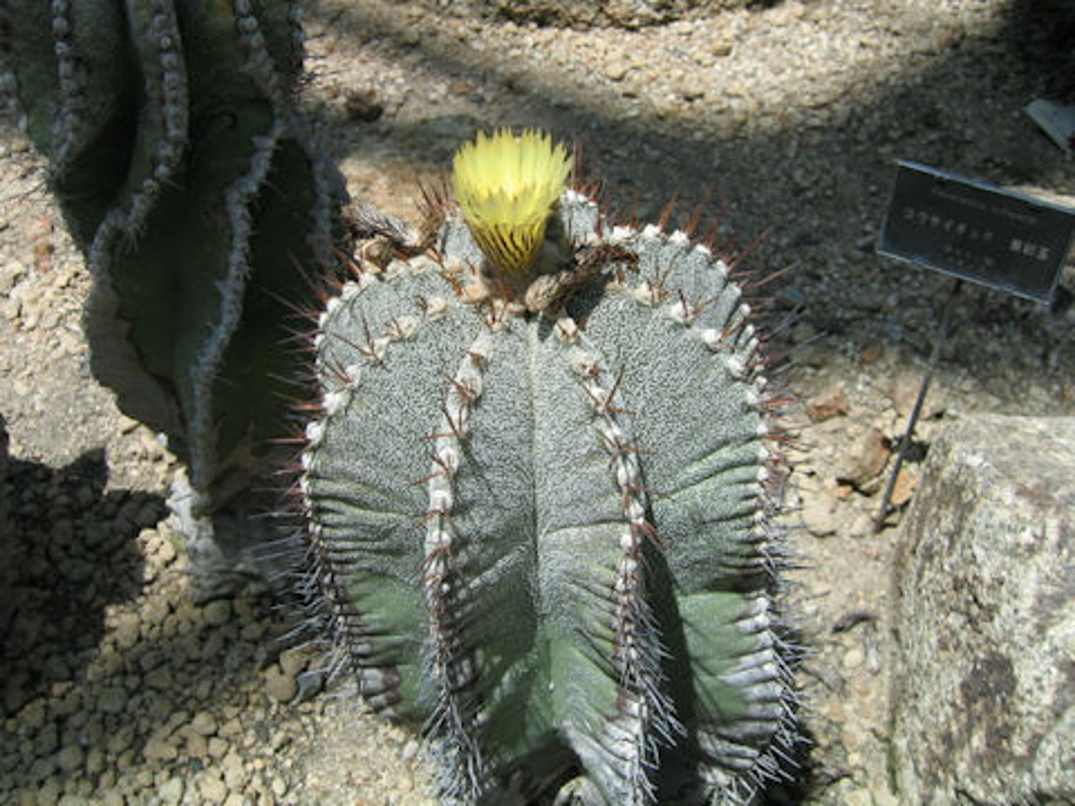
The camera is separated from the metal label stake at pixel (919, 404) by 941 millimeters.
